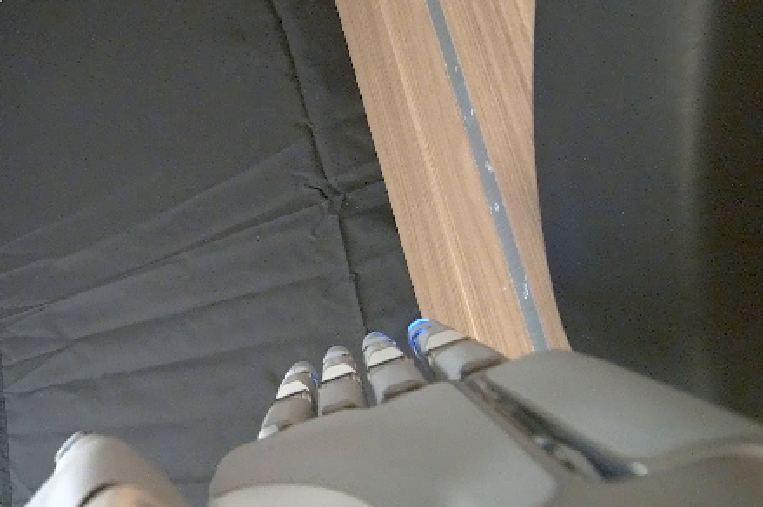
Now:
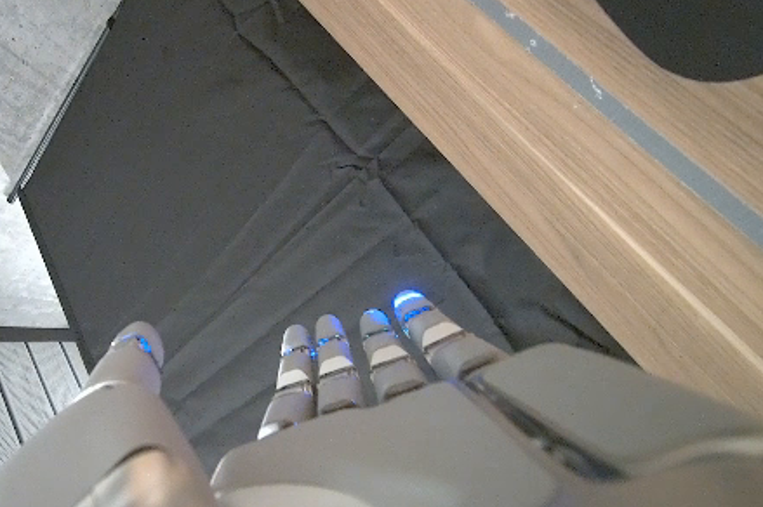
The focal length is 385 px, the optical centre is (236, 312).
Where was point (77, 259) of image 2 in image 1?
[10, 140]
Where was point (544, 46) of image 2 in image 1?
[503, 217]
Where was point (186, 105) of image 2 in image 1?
[184, 32]
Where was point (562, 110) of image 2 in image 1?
[494, 278]
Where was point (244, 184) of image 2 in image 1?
[211, 153]
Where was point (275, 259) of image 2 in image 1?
[214, 245]
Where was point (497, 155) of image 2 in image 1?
[436, 268]
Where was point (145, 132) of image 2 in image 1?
[129, 38]
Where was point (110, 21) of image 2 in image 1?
out of view
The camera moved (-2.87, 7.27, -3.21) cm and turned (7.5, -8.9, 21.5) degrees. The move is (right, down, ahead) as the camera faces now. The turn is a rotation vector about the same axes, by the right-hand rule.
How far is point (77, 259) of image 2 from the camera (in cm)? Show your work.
Match in image 1: (10, 140)
Lens distortion: small, but non-square pixels can throw off triangulation
Depth by eye ≈ 100.7 cm
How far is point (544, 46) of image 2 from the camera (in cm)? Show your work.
Match in image 1: (503, 217)
Lens distortion: small, but non-square pixels can throw off triangulation
Depth by eye ≈ 25.3 cm
